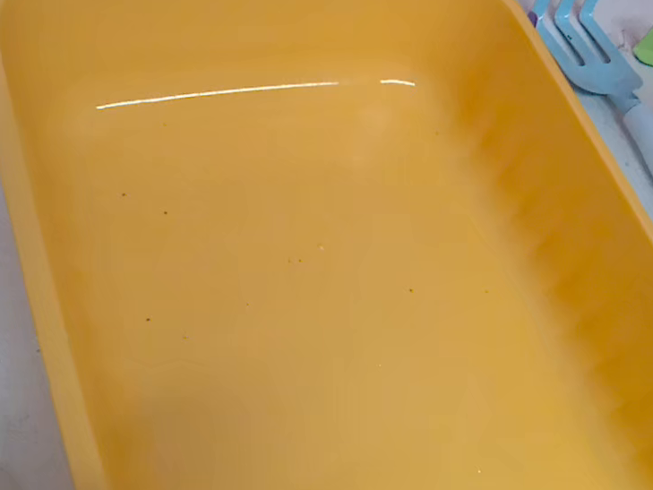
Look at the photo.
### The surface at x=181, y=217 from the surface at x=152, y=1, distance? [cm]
around 8.6cm

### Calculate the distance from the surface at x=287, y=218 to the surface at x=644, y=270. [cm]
around 17.1cm

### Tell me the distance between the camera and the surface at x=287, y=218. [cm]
around 30.2cm

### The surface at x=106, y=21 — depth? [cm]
around 27.8cm

